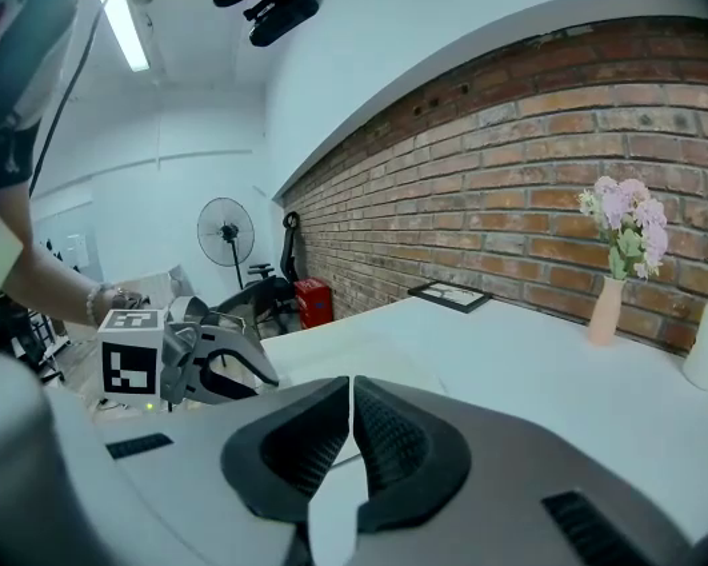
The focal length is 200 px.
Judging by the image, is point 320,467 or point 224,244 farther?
point 224,244

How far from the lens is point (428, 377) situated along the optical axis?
10.79 inches

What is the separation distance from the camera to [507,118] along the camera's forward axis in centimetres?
35.4

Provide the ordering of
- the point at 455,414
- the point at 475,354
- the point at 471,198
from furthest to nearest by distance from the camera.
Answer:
the point at 471,198 > the point at 475,354 > the point at 455,414

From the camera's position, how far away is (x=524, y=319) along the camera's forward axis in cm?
38.8

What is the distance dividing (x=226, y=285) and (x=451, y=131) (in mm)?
2916

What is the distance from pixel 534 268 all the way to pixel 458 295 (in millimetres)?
214

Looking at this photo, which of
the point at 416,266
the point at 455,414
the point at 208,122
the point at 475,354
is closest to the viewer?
the point at 455,414

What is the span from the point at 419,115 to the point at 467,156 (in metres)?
0.261

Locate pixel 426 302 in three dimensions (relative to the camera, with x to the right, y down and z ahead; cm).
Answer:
(20.1, 5.4, 54.6)

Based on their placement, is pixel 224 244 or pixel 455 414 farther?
pixel 224 244

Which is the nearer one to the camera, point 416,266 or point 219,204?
point 416,266

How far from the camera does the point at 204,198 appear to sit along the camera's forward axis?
2154mm

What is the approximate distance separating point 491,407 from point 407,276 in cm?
65.5

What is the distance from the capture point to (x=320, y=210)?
1.486 meters

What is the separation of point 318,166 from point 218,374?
1.535m

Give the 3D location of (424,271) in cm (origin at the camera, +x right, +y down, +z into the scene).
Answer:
(26.6, -4.3, 73.8)

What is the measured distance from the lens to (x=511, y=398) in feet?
0.675

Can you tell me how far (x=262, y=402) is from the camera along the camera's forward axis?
0.071 meters

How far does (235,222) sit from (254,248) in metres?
0.525

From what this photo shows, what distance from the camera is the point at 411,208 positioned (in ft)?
2.395

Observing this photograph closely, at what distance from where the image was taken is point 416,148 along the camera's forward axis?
63.6 centimetres

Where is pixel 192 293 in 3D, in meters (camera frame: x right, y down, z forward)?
(-2.166, 0.137, 2.299)
